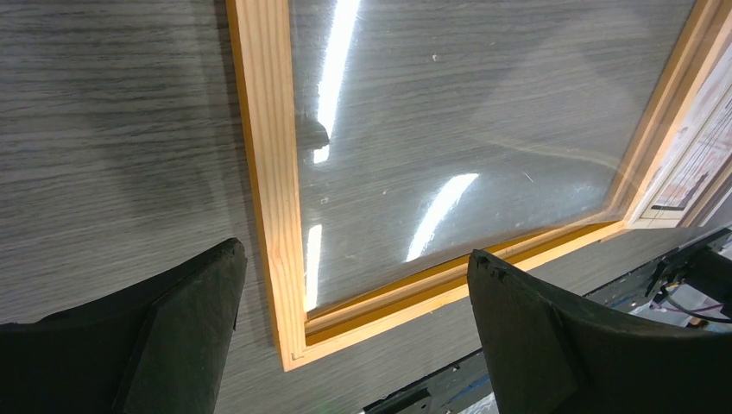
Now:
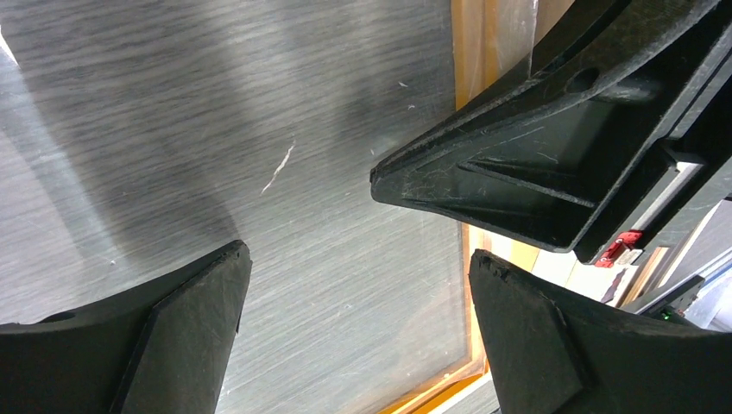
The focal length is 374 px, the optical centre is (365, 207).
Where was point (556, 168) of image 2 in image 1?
out of view
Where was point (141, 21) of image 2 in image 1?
out of view
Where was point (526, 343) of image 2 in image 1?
on the gripper
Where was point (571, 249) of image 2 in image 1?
out of view
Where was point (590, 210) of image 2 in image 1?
out of view
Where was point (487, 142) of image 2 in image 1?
out of view
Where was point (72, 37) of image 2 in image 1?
out of view
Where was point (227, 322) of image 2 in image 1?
on the gripper
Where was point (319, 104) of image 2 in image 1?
out of view
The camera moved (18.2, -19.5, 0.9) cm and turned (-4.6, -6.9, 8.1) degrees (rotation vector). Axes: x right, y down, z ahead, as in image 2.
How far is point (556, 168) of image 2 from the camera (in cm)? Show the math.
In image 1: out of view, so can't triangulate
Estimated depth ≈ 13.5 cm
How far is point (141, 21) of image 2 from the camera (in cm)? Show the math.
In image 1: out of view, so can't triangulate
Estimated depth ≈ 10.5 cm
